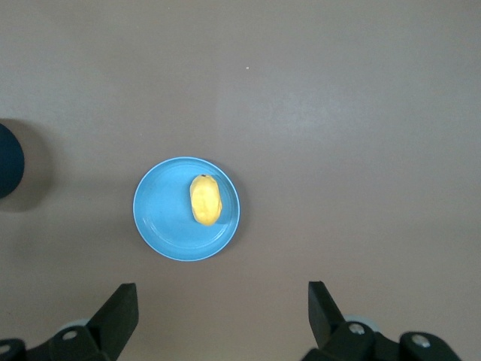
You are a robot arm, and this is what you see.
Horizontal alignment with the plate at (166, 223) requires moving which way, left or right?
left
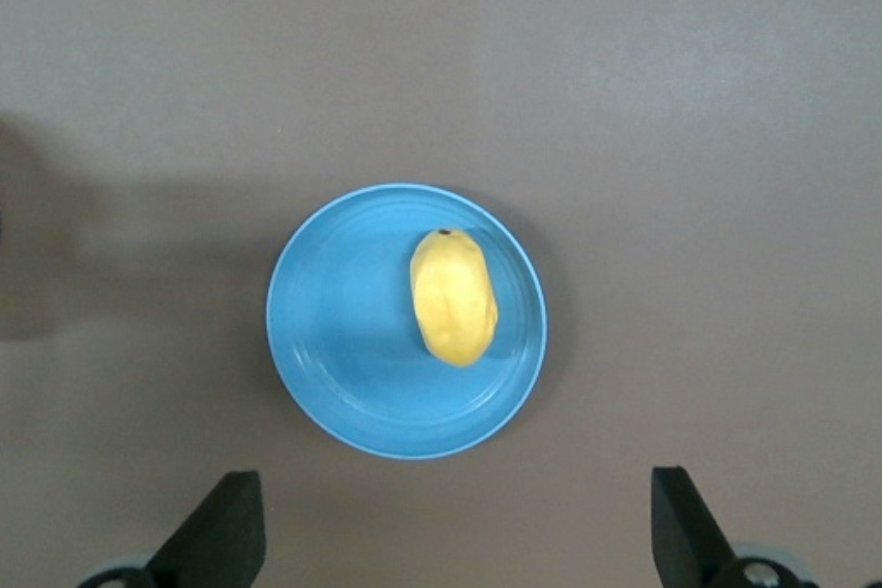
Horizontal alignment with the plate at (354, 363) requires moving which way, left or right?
left
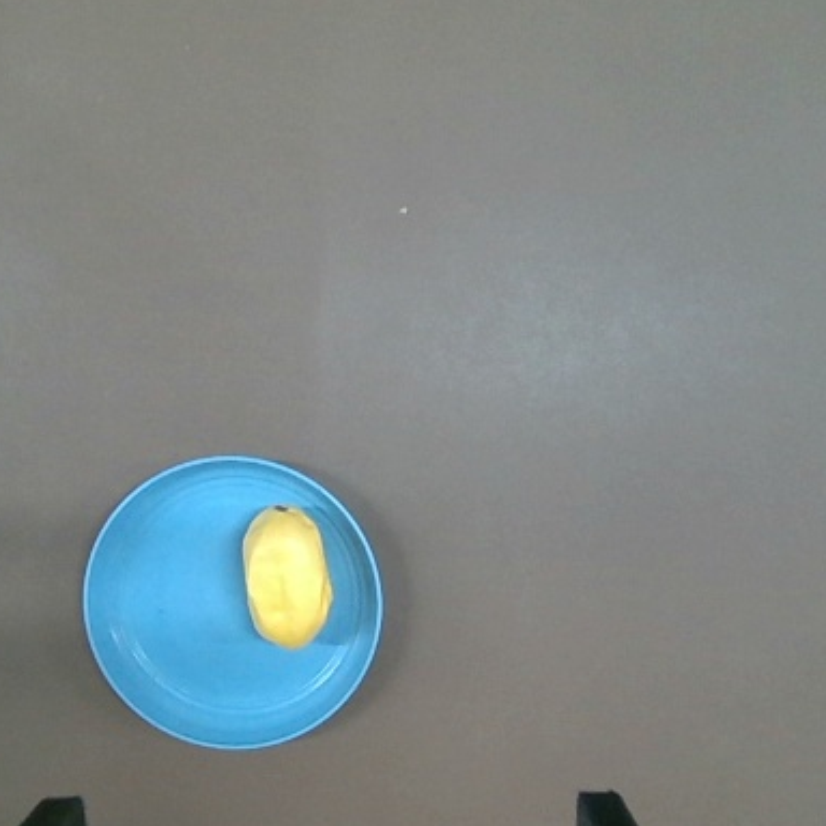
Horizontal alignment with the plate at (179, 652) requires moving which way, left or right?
left
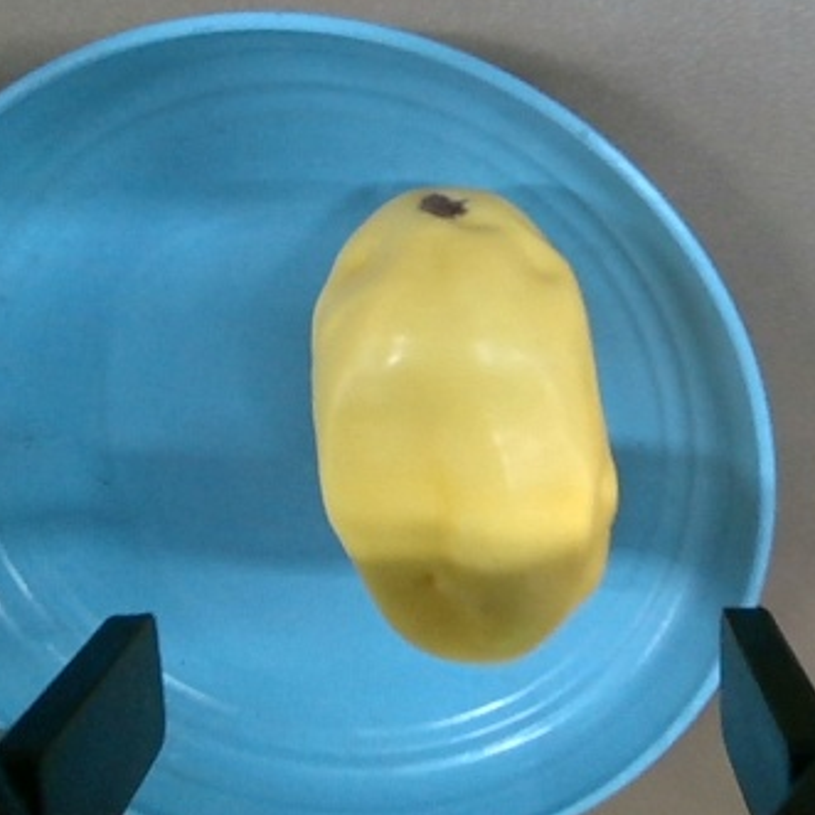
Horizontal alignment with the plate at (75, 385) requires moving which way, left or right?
left
